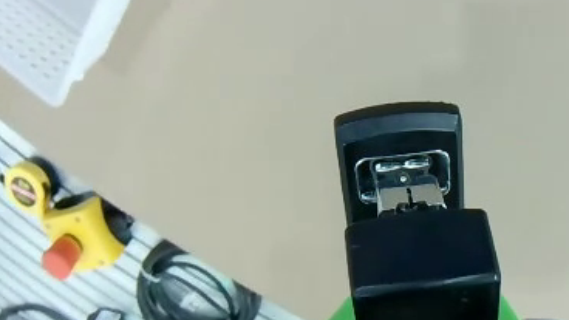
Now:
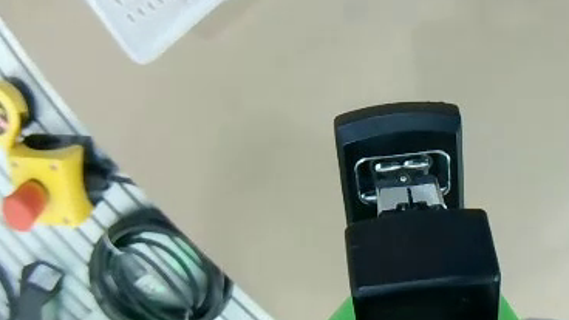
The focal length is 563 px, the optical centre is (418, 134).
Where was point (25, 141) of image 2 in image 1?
[56, 206]
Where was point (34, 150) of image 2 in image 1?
[62, 210]
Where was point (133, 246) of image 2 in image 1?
[168, 271]
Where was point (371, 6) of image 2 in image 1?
[233, 4]
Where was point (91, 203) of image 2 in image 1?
[122, 242]
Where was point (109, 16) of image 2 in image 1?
[27, 79]
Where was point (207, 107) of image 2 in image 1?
[146, 128]
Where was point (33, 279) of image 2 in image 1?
out of view
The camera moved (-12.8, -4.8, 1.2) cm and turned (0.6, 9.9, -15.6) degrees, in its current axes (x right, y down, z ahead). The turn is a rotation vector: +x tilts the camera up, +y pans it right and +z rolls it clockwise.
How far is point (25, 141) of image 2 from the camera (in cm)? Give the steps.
In image 1: (56, 206)
Lens distortion: too large to triangulate
Depth ~ 46.5 cm
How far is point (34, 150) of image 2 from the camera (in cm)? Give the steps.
In image 1: (62, 210)
Lens distortion: too large to triangulate
Depth ~ 44.4 cm
